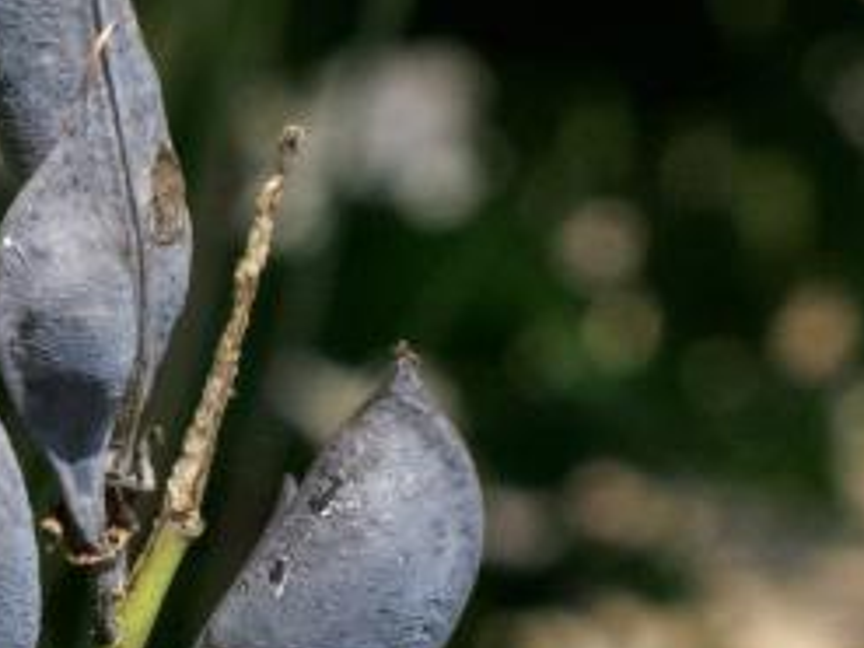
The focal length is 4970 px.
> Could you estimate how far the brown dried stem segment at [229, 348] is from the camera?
351 mm
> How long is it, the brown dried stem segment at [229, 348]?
29 mm
